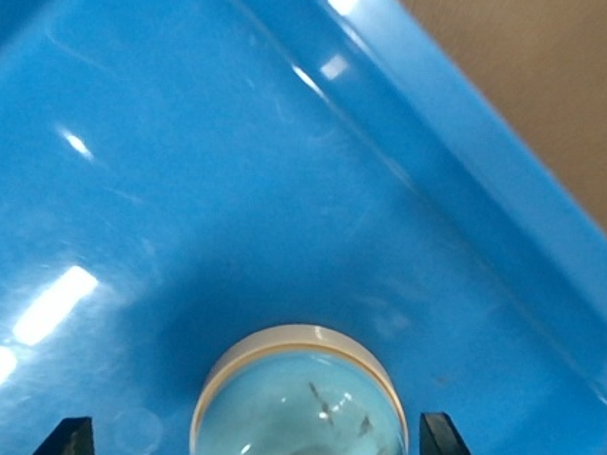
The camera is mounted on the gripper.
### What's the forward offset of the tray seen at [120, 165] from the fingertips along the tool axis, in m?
0.01 meters

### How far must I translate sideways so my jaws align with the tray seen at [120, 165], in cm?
Left by 4 centimeters

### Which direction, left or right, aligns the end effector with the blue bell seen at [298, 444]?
Right

